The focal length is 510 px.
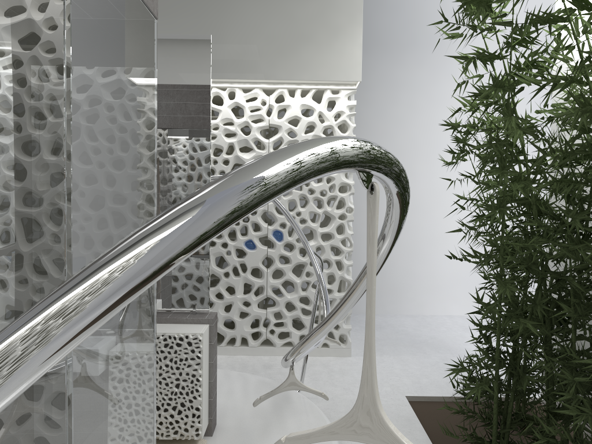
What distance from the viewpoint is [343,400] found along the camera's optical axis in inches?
186

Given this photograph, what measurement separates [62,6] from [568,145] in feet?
7.32

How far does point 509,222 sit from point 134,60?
300 inches

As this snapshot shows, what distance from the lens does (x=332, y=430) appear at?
99 centimetres

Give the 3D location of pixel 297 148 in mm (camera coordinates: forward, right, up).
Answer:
(704, 2, 100)

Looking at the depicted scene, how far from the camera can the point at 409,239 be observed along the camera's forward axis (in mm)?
8243

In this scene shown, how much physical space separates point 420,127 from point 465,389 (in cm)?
548

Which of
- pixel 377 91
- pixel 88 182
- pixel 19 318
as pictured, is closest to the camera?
pixel 19 318

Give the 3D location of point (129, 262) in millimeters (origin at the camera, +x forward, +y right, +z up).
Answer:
(529, -172, -41)

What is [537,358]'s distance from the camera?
291 cm

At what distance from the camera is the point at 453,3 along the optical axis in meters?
8.08

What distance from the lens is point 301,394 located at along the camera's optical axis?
4461 millimetres

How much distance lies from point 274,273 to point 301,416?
2.77 metres

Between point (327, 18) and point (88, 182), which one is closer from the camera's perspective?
point (88, 182)

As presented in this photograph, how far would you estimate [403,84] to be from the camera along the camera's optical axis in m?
8.13

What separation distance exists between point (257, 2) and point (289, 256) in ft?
9.20

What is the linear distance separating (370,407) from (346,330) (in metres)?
5.16

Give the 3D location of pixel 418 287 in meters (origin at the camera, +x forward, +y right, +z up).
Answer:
(8.28, 1.98, -1.05)

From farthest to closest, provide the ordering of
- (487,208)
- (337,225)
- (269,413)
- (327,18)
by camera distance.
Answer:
(337,225) → (327,18) → (269,413) → (487,208)

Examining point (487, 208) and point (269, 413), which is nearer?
point (487, 208)

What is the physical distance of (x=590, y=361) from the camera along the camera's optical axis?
2.51m

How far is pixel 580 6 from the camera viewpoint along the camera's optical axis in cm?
264

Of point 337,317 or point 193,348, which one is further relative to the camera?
point 193,348
